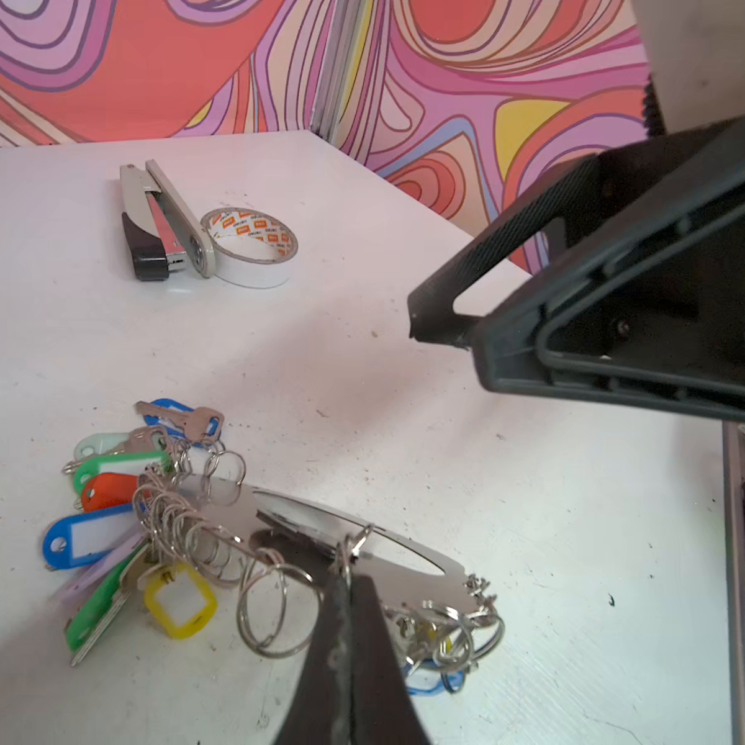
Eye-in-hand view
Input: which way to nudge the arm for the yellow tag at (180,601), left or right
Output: Left
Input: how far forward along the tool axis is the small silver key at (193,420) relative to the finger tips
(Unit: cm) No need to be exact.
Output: Approx. 16 centimeters
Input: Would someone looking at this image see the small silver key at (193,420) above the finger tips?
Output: Yes
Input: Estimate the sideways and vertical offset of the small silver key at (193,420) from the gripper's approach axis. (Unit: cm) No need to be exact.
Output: Left by 10 centimeters / down by 6 centimeters
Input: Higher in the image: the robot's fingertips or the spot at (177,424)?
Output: The spot at (177,424)
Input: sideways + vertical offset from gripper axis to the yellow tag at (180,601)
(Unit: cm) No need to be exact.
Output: Left by 8 centimeters / down by 9 centimeters
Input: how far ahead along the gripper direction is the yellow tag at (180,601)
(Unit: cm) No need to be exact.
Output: Approx. 7 centimeters
